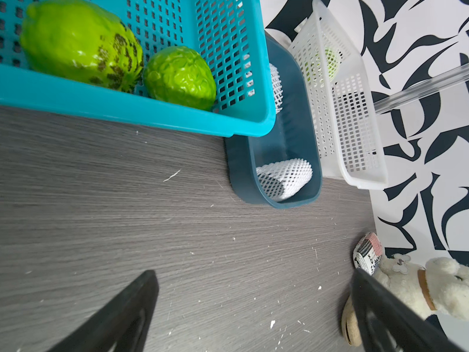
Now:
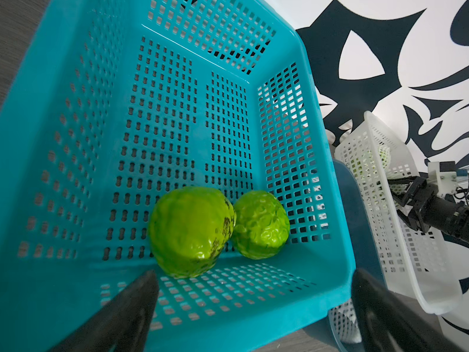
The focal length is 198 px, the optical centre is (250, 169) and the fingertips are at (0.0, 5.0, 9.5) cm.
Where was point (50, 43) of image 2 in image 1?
out of view
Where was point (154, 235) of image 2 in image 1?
[25, 39]
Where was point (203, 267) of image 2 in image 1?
[92, 81]
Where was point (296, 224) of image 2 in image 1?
[226, 90]
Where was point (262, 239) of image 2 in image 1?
[176, 83]
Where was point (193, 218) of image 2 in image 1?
[66, 14]
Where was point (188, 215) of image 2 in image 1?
[59, 10]
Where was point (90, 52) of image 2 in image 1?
out of view
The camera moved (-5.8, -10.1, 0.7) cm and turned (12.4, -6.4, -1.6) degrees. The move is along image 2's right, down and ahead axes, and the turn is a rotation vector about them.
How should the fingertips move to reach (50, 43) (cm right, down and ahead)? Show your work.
Same point in image 1: out of view, so can't triangulate
Estimated depth ~ 10.3 cm
Right of the camera ~ -10.4 cm
Down from the camera ~ -6.1 cm
Offset = (right, down, depth) - fingertips = (-10.4, -6.1, 10.3) - (0.0, 5.0, 9.5) = (-10.4, -11.1, 0.8) cm
Would closing now pinch that exact spot? no
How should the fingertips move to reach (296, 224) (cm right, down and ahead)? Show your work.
Same point in image 1: (226, 90)
Lens distortion: small, but non-square pixels can throw off triangulation
Estimated depth ~ 24.9 cm
Right of the camera ~ 5.8 cm
Down from the camera ~ 6.5 cm
Offset = (right, down, depth) - fingertips = (5.8, 6.5, 24.9) - (0.0, 5.0, 9.5) = (5.8, 1.5, 15.4) cm
Would closing now pinch that exact spot? no
